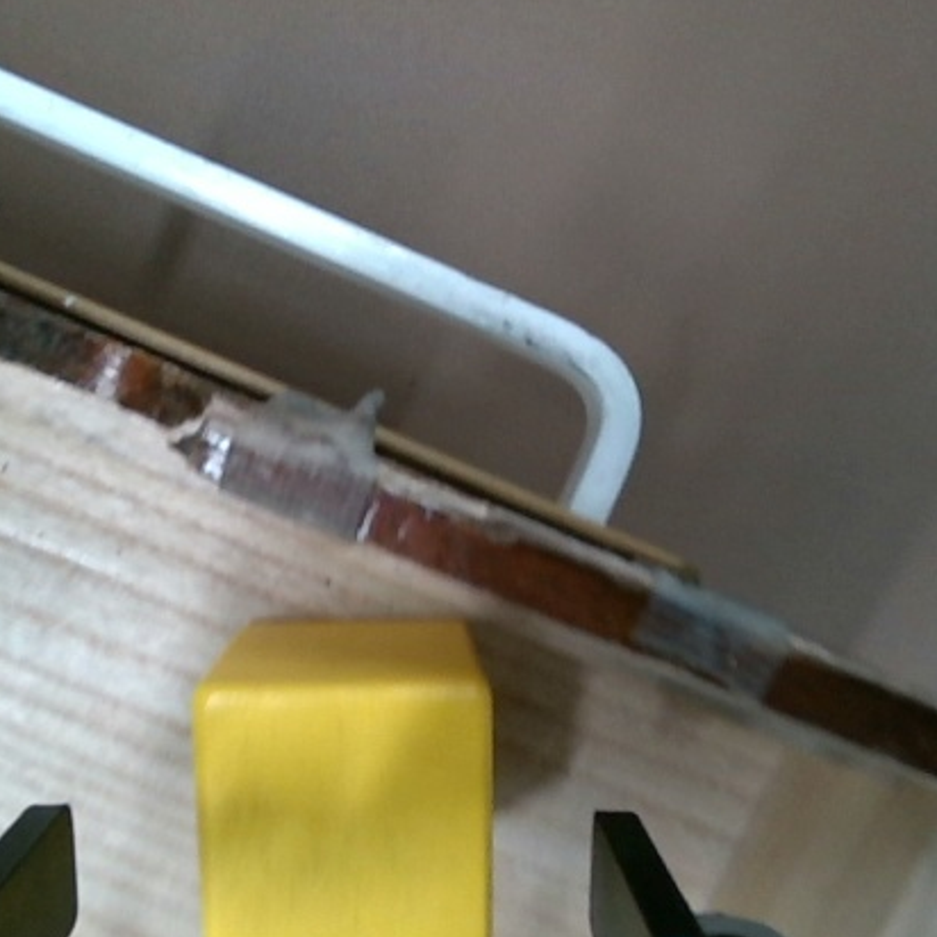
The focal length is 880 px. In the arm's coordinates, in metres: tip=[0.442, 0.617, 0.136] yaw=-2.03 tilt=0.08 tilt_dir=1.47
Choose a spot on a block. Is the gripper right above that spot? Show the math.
Block: at (344, 824)
Spot straight below the gripper: (341, 833)
Offset right in the picture ≈ 0.003 m
Offset up in the picture ≈ 0.010 m
Picture right, in the arm's axes = (cos(yaw), sin(yaw)) = (cos(-2.03), sin(-2.03)) = (-0.443, -0.896)
Picture up, in the arm's axes = (-sin(yaw), cos(yaw)) = (0.896, -0.443)
Move = offset right × picture right + offset up × picture up = 0.003 × (-0.443, -0.896) + 0.010 × (0.896, -0.443) = (0.008, -0.007) m
Target = tip + move = (0.442, 0.617) + (0.008, -0.007) = (0.450, 0.610) m
Distance to move = √(0.008² + (-0.007)²) = 0.011 m
Lined up (within 0.02 m)? 0.011 < 0.02, so yes
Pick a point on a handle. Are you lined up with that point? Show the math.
Handle: at (237, 192)
Spot straight below the gripper: (341, 833)
Offset right in the picture ≈ -0.016 m
Offset up in the picture ≈ 0.115 m
Picture right, in the arm's axes = (cos(yaw), sin(yaw)) = (cos(-2.03), sin(-2.03)) = (-0.443, -0.896)
Picture up, in the arm's axes = (-sin(yaw), cos(yaw)) = (0.896, -0.443)
Move = offset right × picture right + offset up × picture up = -0.016 × (-0.443, -0.896) + 0.115 × (0.896, -0.443) = (0.110, -0.037) m
Target = tip + move = (0.442, 0.617) + (0.110, -0.037) = (0.552, 0.580) m
Distance to move = √(0.110² + (-0.037)²) = 0.116 m
Lined up (within 0.02 m)? 0.116 ≥ 0.02, so no
